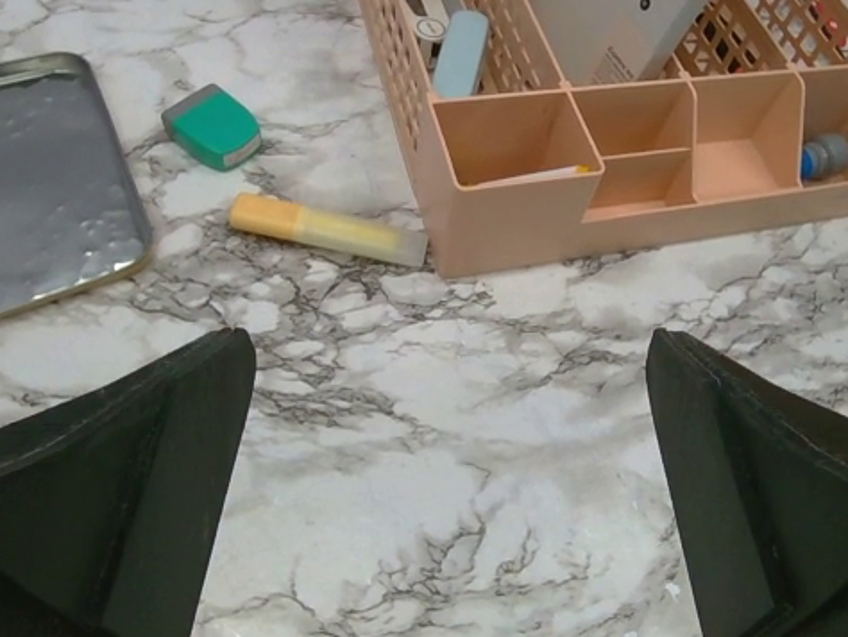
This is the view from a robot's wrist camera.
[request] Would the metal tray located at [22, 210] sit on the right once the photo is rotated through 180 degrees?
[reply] yes
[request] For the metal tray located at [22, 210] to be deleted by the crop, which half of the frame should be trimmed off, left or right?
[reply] left
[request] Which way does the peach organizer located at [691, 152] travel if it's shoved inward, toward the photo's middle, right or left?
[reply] left
